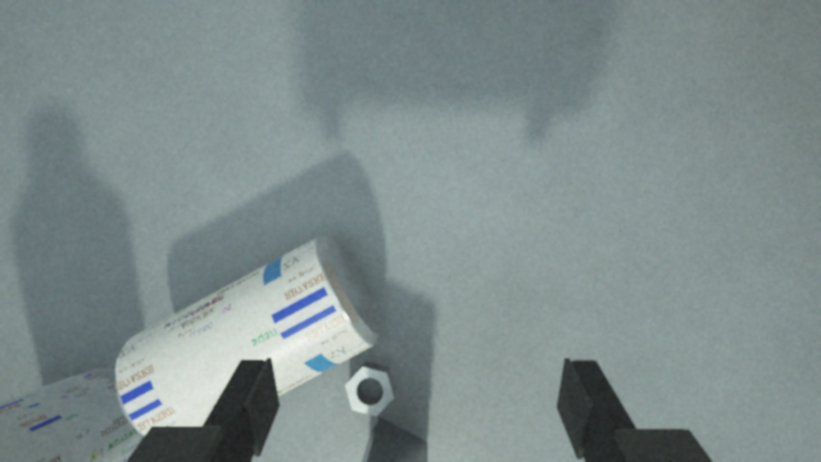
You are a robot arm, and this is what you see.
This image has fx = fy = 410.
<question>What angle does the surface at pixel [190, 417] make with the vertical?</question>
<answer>54 deg.</answer>
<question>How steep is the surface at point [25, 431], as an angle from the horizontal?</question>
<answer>90 deg.</answer>
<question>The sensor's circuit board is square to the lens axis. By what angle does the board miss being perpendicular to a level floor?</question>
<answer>86 deg.</answer>
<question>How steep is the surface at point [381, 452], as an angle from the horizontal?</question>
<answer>90 deg.</answer>
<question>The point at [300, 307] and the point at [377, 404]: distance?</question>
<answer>8.8 centimetres.</answer>
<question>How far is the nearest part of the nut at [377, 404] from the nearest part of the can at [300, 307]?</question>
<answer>1.5 centimetres.</answer>
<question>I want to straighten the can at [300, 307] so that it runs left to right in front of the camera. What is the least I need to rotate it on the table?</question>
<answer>28 deg.</answer>
